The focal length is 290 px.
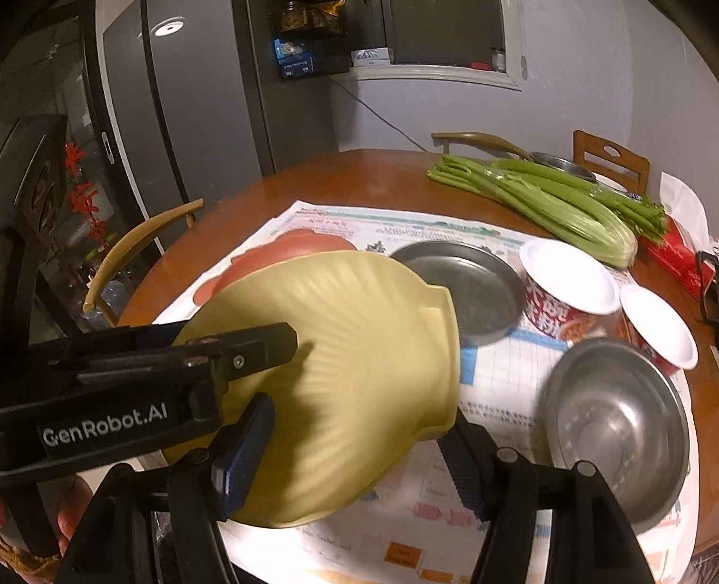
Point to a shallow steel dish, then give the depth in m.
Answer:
(466,288), 0.274 m

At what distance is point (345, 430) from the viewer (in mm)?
115

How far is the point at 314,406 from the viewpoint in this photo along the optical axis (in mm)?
128

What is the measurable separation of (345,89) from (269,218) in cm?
120.5

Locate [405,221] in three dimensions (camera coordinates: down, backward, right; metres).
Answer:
(-0.098, -0.391, 0.064)

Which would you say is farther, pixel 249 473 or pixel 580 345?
pixel 580 345

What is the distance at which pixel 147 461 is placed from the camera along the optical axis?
0.146 m

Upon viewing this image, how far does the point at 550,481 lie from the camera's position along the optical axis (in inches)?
2.32

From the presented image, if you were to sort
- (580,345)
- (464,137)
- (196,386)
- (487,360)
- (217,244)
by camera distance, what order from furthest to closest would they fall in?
(464,137), (217,244), (487,360), (580,345), (196,386)

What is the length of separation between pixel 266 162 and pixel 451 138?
0.866 metres

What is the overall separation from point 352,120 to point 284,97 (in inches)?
19.32

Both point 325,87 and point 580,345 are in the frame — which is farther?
point 325,87

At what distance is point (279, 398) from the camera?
131 mm

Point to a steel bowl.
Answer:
[618,431]

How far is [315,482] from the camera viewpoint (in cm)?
9.7

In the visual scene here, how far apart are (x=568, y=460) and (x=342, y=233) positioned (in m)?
0.348

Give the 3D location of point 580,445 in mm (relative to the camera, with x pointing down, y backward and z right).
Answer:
(104, -141, 159)

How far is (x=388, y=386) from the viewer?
0.399 feet

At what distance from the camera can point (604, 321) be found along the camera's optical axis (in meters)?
0.226
